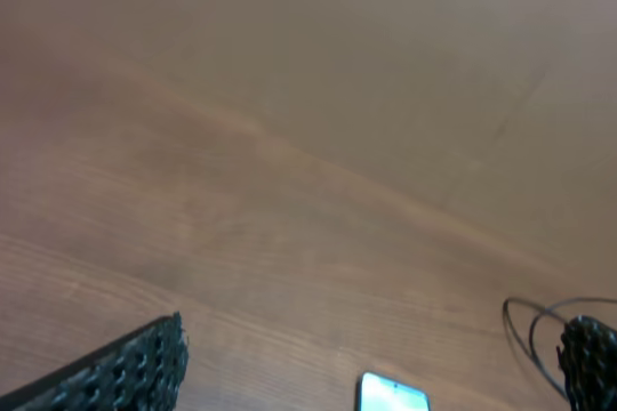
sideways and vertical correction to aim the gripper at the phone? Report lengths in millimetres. Right by 19 mm / down by 234 mm
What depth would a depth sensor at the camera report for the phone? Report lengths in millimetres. About 341 mm
